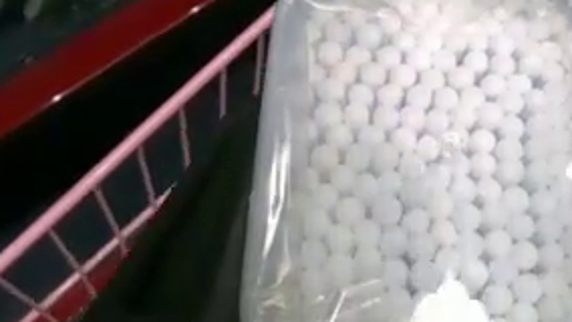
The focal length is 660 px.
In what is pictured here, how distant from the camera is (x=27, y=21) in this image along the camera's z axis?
1.940ft

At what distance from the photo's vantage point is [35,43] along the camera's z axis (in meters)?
0.596

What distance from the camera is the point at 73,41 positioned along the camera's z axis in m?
0.603

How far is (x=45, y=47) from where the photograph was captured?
0.598 meters

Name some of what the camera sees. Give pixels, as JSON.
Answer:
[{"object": "tub", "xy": [438, 159]}]

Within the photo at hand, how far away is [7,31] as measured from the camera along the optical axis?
0.588m

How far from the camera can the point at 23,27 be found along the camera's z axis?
591 millimetres

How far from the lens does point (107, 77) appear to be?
2.103 ft

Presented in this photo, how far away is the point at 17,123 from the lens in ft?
2.014
